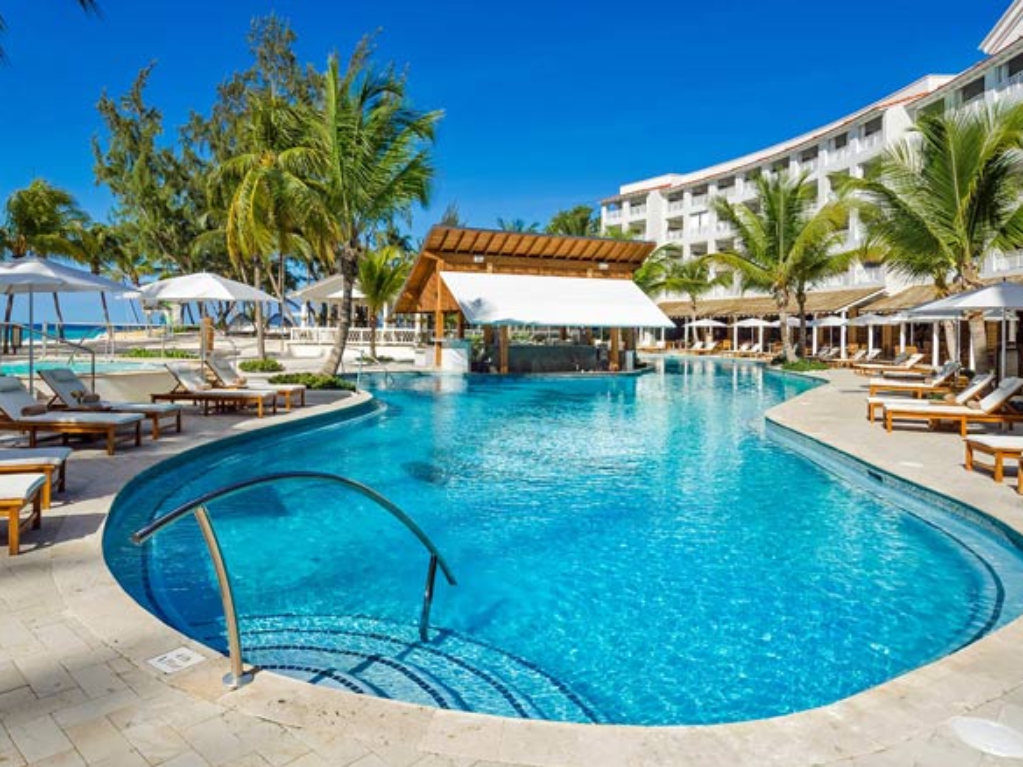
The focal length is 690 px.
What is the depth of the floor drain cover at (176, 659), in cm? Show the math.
Opposite edges: (148, 663), (204, 659)
Actual size ≈ 26.6 cm
Size in the image = sqrt((204 - 148)^2 + (663 - 659)^2) = 56 px
Distance from the camera = focal length * actual size / size in the image = 690 * 26.6 / 56 = 327.8 cm
